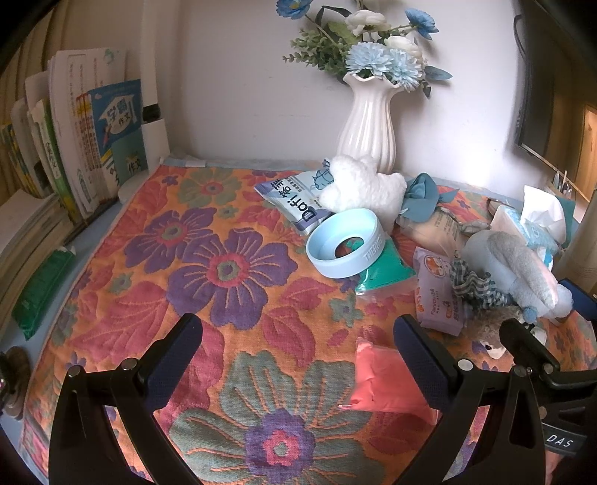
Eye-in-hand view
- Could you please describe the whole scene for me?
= A surface covered with a colourful floral cloth stands against a pale wall, with soft toys, small packets and a roll of light blue tape gathered towards the right. A white vase of blue and white flowers is at the back, and books are stacked along the left side. The dark jaws of a gripper reach in from the bottom of the view.
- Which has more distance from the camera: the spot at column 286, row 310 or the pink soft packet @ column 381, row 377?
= spot at column 286, row 310
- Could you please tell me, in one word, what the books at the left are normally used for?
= Reading
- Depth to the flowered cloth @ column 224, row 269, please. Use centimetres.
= 19.6
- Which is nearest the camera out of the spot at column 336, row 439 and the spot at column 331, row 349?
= spot at column 336, row 439
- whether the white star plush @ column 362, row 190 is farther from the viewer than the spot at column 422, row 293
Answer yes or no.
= yes
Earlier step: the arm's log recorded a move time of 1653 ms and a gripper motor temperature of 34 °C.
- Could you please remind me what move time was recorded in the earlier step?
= The recorded move time was 1653 ms.
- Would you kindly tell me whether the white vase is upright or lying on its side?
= The white vase is standing upright.
